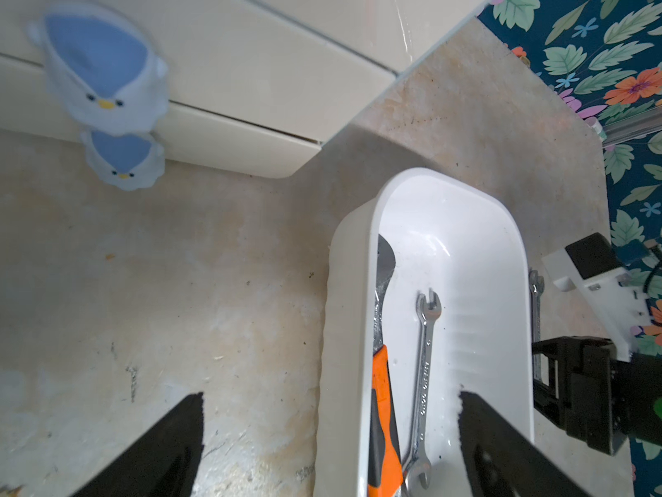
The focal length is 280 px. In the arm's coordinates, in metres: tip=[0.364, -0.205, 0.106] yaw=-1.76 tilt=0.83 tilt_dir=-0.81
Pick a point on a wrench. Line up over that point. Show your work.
Wrench: at (417, 466)
Going straight down, the gripper lands at: (260, 361)
Gap right in the picture: about 0.123 m
Gap up in the picture: about -0.084 m
Picture right, in the arm's axes = (cos(yaw), sin(yaw)) = (cos(-1.76), sin(-1.76)) = (-0.188, -0.982)
Picture up, in the arm's axes = (-sin(yaw), cos(yaw)) = (0.982, -0.188)
Move = gap right * picture right + gap up * picture up = 0.123 * (-0.188, -0.982) + (-0.084) * (0.982, -0.188) = (-0.106, -0.105) m
New position = tip + move = (0.364, -0.205) + (-0.106, -0.105) = (0.258, -0.310) m
Distance to move = sqrt((-0.106)^2 + (-0.105)^2) = 0.149 m
Lined up already (within 0.02 m)? 0.149 >= 0.02, so no
